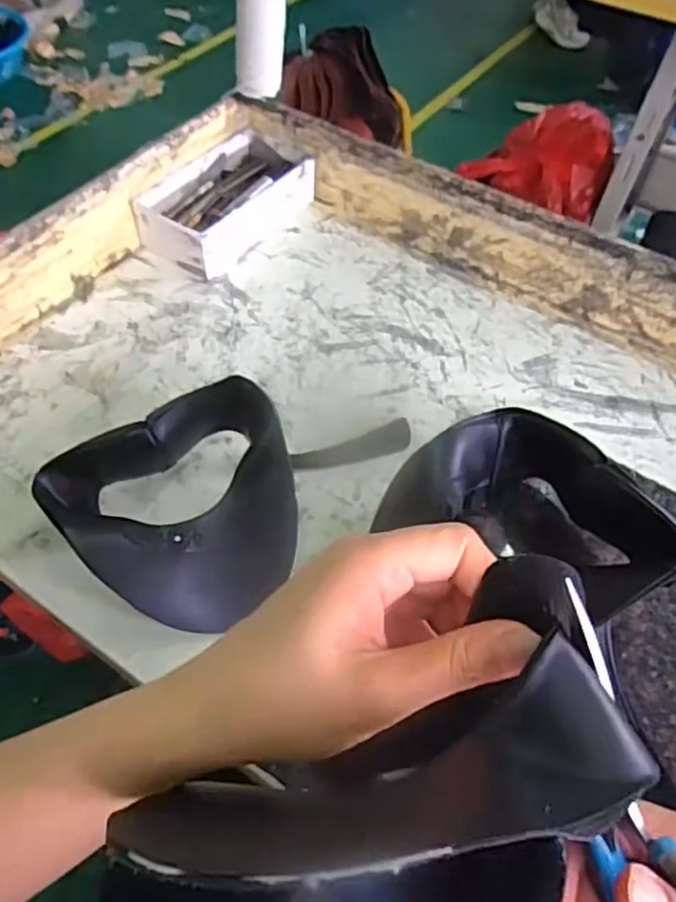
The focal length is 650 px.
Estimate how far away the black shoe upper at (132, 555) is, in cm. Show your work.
Opposite edges: (51, 523), (278, 417)
Real size ~ 17.8 cm
Apparent size = sqrt((278 - 51)**2 + (523 - 417)**2) = 251 px
Depth = focal length * real size / apparent size = 650 * 17.8 / 251 = 46.1 cm
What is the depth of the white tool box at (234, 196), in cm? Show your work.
Opposite edges: (155, 256), (304, 155)
Real size ~ 19.5 cm
Apparent size = sqrt((304 - 155)**2 + (256 - 155)**2) = 180 px
Depth = focal length * real size / apparent size = 650 * 19.5 / 180 = 70.4 cm
